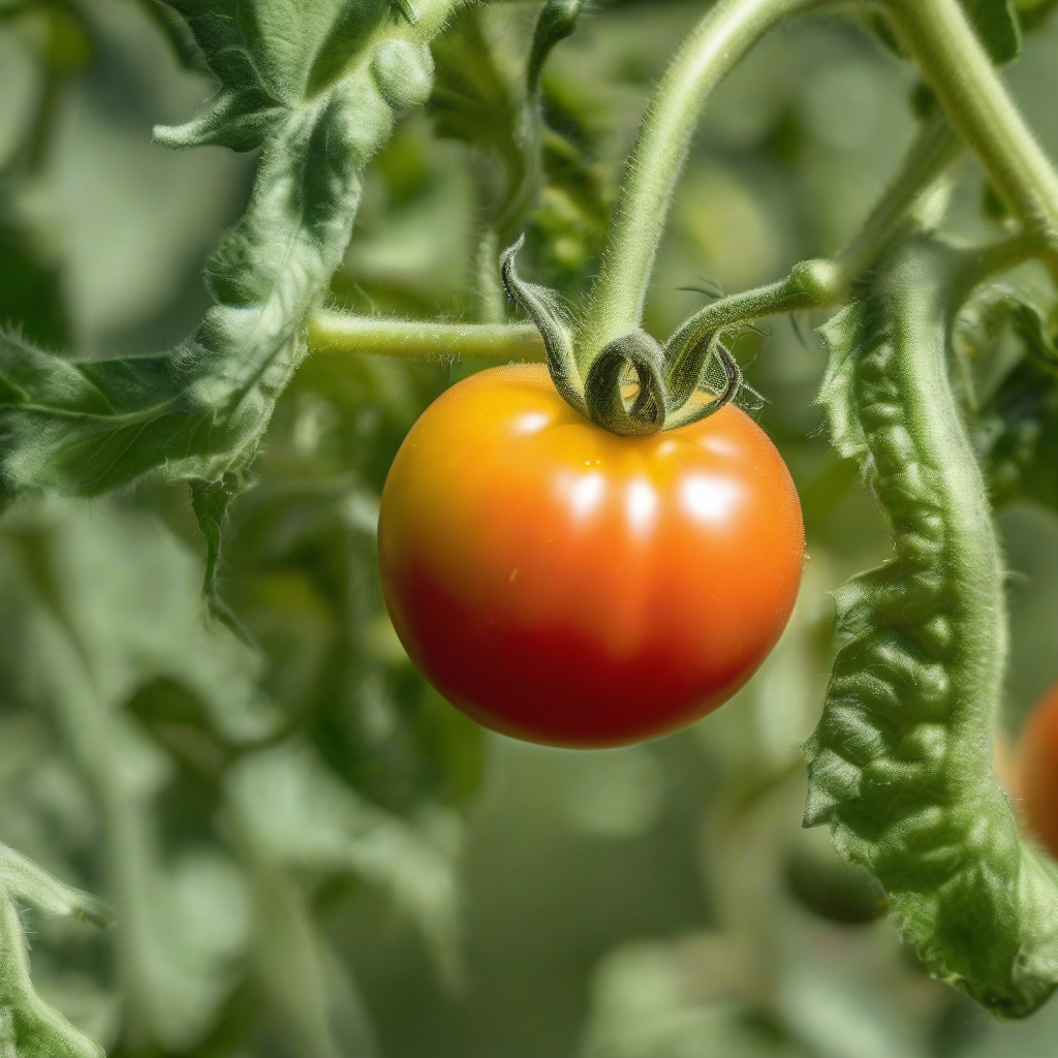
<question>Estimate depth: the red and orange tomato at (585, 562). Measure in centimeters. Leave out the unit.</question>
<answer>24.0</answer>
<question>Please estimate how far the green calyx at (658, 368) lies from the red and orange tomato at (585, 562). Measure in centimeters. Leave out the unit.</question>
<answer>2.8</answer>
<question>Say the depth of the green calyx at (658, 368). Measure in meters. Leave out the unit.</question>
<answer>0.236</answer>
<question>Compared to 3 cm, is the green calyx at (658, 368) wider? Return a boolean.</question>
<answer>true</answer>
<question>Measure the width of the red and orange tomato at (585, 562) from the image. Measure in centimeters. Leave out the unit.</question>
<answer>5.8</answer>
